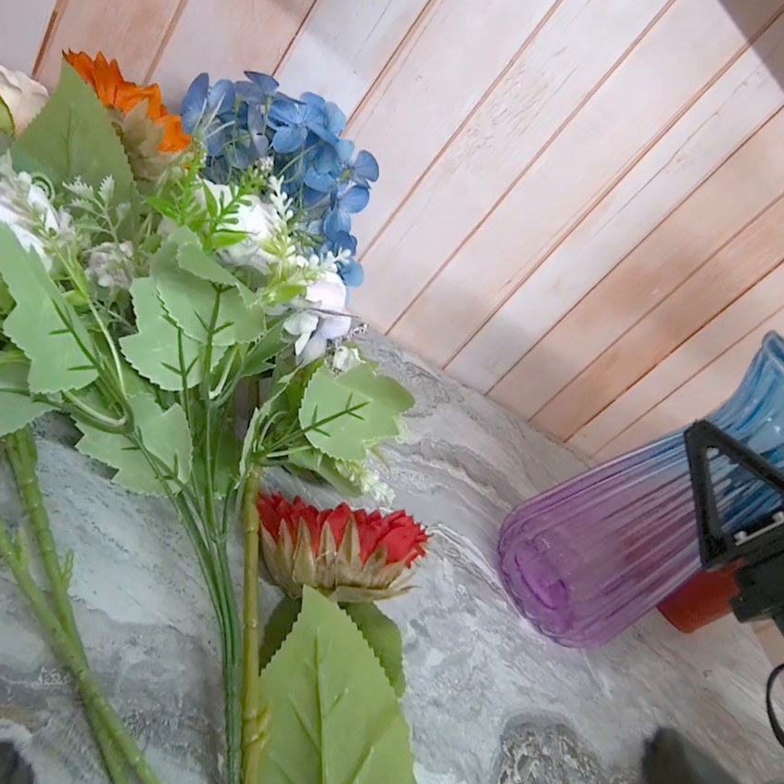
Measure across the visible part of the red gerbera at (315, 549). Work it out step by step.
Real size ≈ 7.4 cm
Edges: (260, 541), (415, 564)
Size in the image = √((415 - 260)² + (564 - 541)²) = 157 px
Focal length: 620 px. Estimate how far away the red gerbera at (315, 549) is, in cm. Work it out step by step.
Distance = focal length × real size / size in the image = 620 × 7.4 / 157 = 29.2 cm
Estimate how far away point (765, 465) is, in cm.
33.0
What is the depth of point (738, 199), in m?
0.55
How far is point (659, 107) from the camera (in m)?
0.49
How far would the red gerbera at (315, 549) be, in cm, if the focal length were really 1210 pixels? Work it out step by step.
Distance = focal length × real size / size in the image = 1210 × 7.4 / 157 = 57.0 cm
